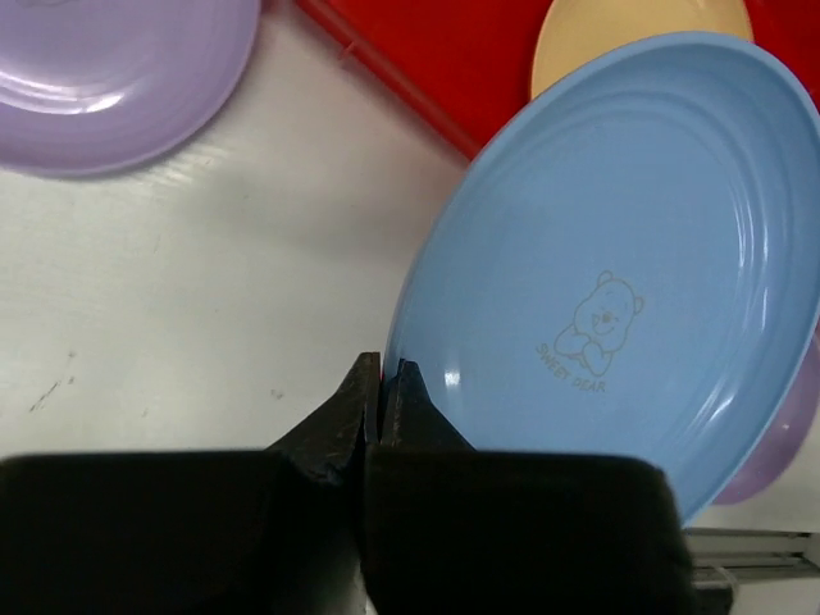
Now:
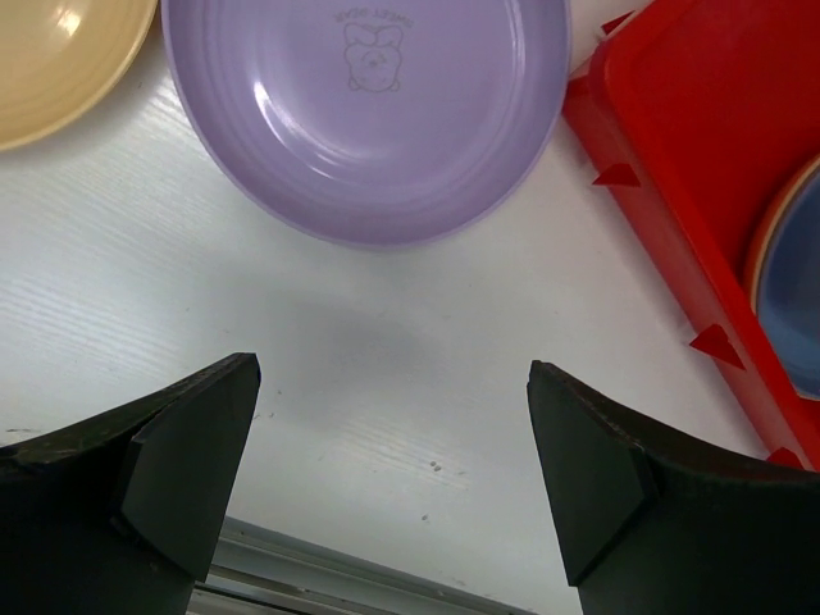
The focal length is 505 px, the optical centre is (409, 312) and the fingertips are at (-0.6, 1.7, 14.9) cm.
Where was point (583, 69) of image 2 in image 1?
out of view
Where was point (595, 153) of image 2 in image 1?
[333, 31]
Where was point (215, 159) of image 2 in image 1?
out of view
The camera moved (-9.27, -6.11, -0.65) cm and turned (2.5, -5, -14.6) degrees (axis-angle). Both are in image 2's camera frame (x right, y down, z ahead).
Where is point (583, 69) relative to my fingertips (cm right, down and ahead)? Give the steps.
Same point in image 1: out of view, so can't triangulate
Depth by eye ≈ 26.5 cm
Right of the camera ≈ 9.2 cm
Down from the camera ≈ -12.9 cm
Offset = (right, down, depth) - fingertips = (9.2, -12.9, 26.5) - (-0.6, 1.7, 14.9) = (9.8, -14.6, 11.6) cm
Between the fingers? no
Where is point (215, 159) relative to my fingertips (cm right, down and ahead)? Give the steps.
Same point in image 1: out of view, so can't triangulate
Depth by eye ≈ 24.1 cm
Right of the camera = (x - centre x) × depth / focal length = (215 - 409) × 24.1 / 505 = -9.3 cm
Down from the camera = (y - centre y) × depth / focal length = (159 - 312) × 24.1 / 505 = -7.3 cm
Offset = (right, down, depth) - fingertips = (-9.3, -7.3, 24.1) - (-0.6, 1.7, 14.9) = (-8.7, -9.0, 9.2) cm
Between the fingers? no
